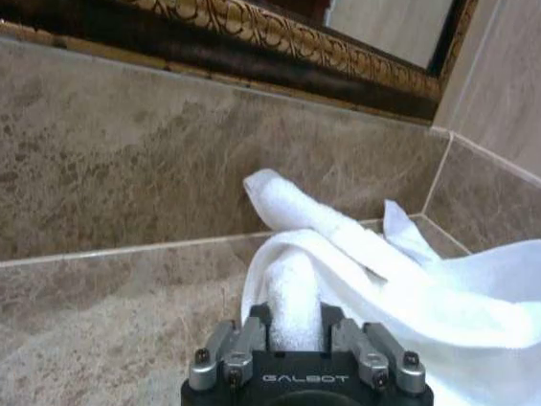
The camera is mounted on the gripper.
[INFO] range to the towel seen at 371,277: 22.1 centimeters
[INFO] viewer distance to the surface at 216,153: 25.7 centimeters
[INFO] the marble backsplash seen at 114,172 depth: 21.8 centimeters
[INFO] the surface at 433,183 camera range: 49.8 centimeters
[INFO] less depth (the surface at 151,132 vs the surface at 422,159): the surface at 151,132
